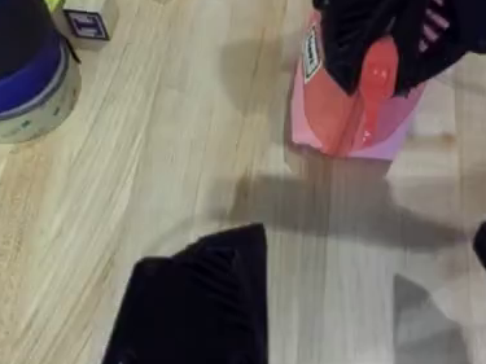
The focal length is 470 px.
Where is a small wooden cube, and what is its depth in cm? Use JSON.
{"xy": [91, 9], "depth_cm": 35.4}
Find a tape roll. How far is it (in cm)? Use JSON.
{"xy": [22, 125], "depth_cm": 32.4}
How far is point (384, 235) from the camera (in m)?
0.317
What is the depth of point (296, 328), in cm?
29.0
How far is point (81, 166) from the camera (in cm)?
33.2
